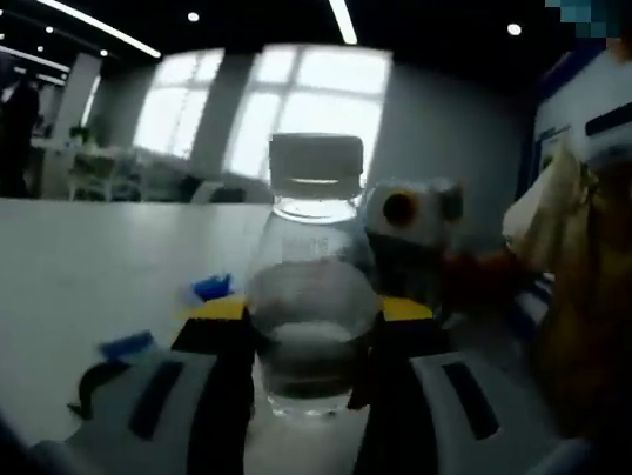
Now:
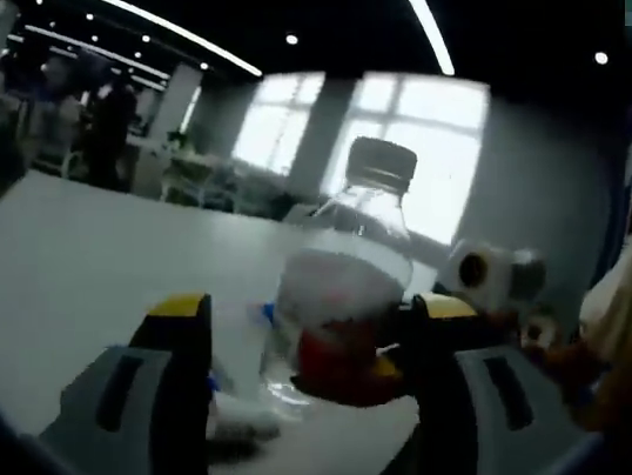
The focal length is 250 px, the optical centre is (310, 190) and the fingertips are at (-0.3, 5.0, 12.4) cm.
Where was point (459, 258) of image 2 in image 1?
[381, 199]
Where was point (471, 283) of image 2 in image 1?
[402, 223]
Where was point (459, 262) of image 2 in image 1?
[382, 204]
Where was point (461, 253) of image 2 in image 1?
[381, 195]
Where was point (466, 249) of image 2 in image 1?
[387, 191]
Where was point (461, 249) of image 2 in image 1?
[379, 191]
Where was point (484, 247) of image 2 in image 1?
[405, 186]
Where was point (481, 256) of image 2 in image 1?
[407, 197]
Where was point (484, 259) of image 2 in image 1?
[411, 198]
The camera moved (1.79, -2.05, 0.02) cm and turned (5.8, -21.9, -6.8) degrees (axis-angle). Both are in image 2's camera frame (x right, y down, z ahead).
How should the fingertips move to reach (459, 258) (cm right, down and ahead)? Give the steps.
In image 1: (381, 199)
Lens distortion: too large to triangulate
Depth ~ 16.5 cm
Right of the camera ~ 11.7 cm
Down from the camera ~ 5.3 cm
From the fingertips = (right, down, depth) - fingertips = (11.7, 5.3, 16.5) - (-0.3, 5.0, 12.4) = (12.0, 0.3, 4.1) cm
Between the fingers? no
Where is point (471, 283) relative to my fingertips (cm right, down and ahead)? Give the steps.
In image 1: (402, 223)
Lens distortion: too large to triangulate
Depth ~ 14.4 cm
Right of the camera ~ 11.7 cm
Down from the camera ~ 6.7 cm
From the fingertips = (right, down, depth) - fingertips = (11.7, 6.7, 14.4) - (-0.3, 5.0, 12.4) = (12.0, 1.7, 2.0) cm
Between the fingers? no
